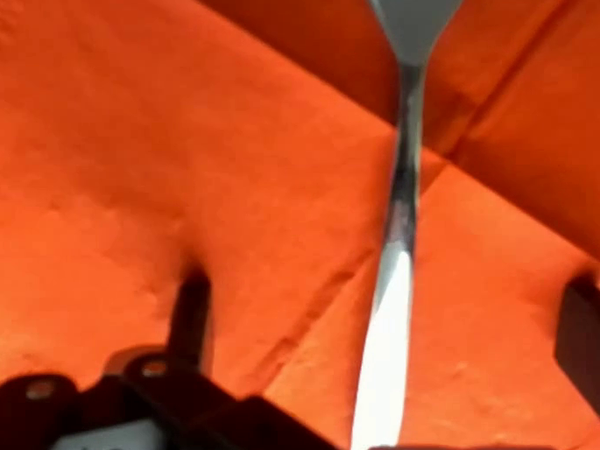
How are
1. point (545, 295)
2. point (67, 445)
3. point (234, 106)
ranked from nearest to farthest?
point (67, 445)
point (234, 106)
point (545, 295)

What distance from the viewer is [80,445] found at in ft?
0.345

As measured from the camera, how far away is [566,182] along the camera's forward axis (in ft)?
0.494

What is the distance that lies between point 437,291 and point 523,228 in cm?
2.5

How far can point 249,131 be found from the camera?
0.140 m

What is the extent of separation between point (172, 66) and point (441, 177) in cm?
6.4

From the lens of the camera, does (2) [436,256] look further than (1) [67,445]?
Yes

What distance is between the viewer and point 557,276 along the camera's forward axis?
6.34 inches

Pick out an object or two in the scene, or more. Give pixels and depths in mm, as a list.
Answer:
- orange napkin (53, 144): 138 mm
- silver fork (404, 190): 144 mm

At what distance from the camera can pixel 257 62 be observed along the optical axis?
0.134m

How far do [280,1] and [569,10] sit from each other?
59mm

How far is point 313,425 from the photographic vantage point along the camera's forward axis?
0.177 m

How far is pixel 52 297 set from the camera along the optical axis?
154 millimetres

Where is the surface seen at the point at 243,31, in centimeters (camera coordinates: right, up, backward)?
(-1.2, 3.9, -13.1)

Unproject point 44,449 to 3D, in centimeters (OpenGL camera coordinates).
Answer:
(-3.7, -3.3, -9.1)

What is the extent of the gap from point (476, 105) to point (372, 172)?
26 mm

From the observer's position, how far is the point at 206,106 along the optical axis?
137mm

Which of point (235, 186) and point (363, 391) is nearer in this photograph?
point (235, 186)
